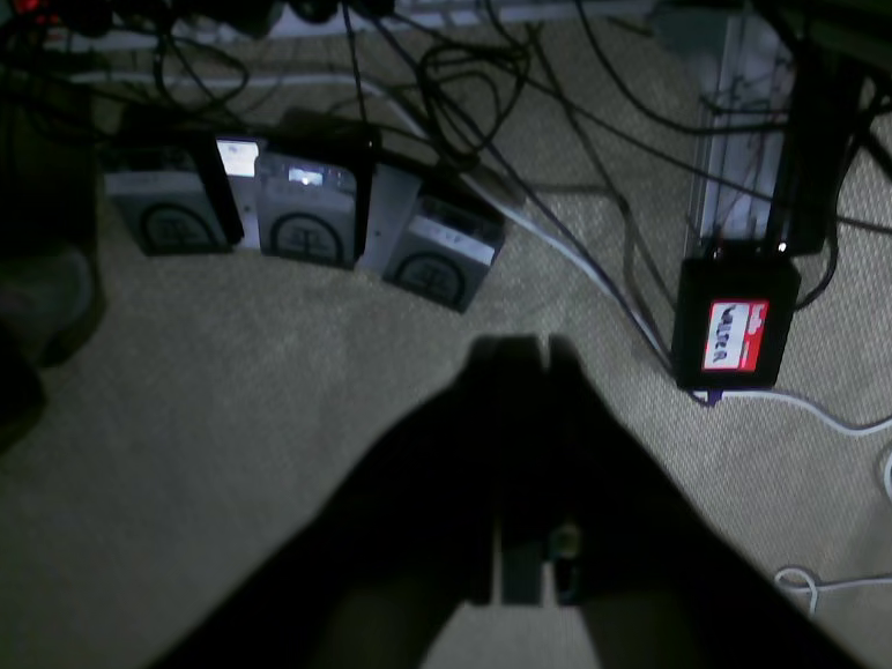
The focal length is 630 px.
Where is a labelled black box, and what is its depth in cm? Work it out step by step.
Position in the image: (734, 326)
Opposite edges: (675, 324), (789, 324)
Span in the image = 789 - 675 = 114 px
Actual span ≈ 10.2 cm
Distance from the camera = focal length * actual span / span in the image = 630 * 10.2 / 114 = 56.4 cm
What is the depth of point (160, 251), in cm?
60.0
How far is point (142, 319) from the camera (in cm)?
67.1
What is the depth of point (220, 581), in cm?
94.3
